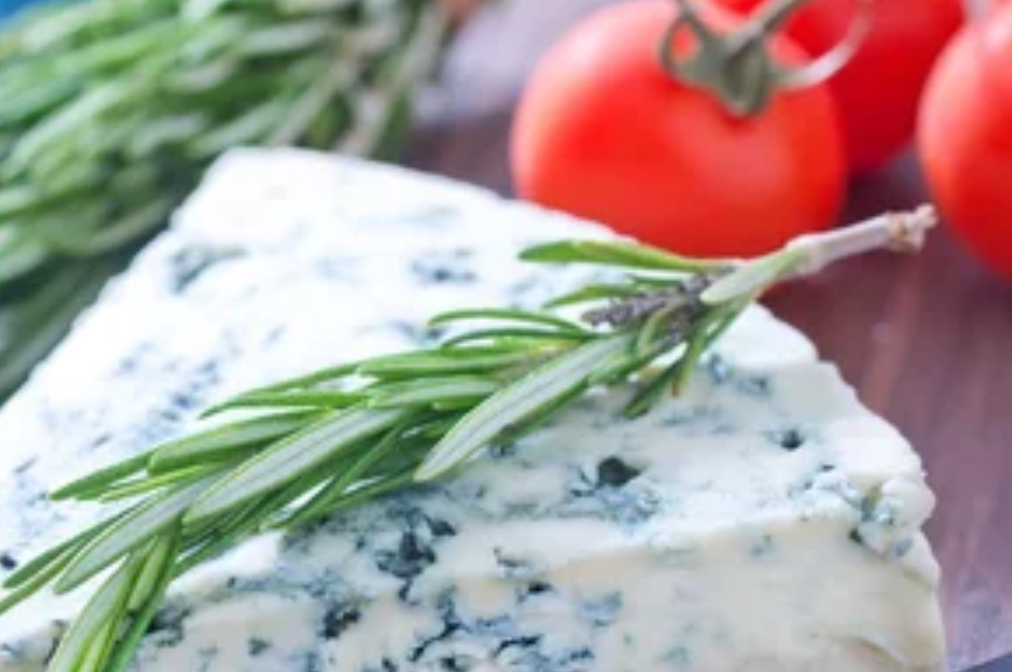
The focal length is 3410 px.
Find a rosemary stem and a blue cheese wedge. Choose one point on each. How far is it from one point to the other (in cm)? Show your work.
Rosemary stem: pixel (824, 253), depth ≈ 33.6 cm
Blue cheese wedge: pixel (372, 593), depth ≈ 31.5 cm
Gap in the image plane ≈ 5.6 cm
Depth gap = 33.6 - 31.5 = 2.1 cm
Distance = √(gap in the image plane² + depth gap²) = √(5.6² + 2.1²) = 6.0 cm
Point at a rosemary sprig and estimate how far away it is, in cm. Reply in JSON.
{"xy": [383, 439], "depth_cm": 31.8}
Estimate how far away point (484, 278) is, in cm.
35.4
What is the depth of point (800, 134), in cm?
38.4
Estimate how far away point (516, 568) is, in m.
0.316
